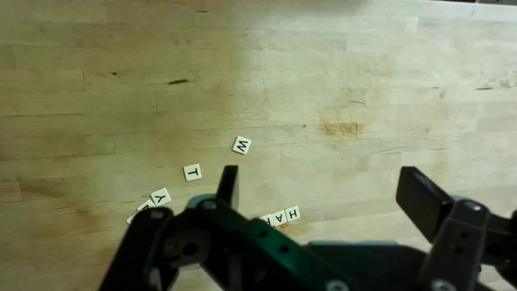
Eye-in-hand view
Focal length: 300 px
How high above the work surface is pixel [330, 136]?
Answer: Its height is 0.0 cm.
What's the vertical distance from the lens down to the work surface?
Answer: It's 36.2 cm up.
